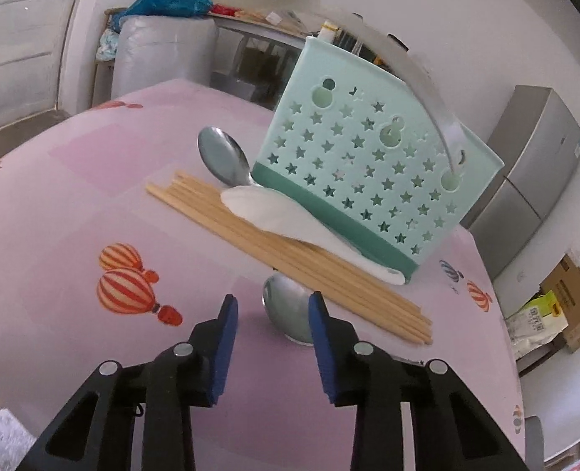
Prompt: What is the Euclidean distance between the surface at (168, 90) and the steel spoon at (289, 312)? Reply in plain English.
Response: distance from the surface at (168, 90) to the steel spoon at (289, 312) is roughly 46.3 cm

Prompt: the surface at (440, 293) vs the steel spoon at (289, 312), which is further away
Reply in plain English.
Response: Of the surface at (440, 293) and the steel spoon at (289, 312), the one sitting further away is the surface at (440, 293).

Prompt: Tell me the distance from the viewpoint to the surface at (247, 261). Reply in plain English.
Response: From where the picture was taken, the surface at (247, 261) is about 16.9 cm away.

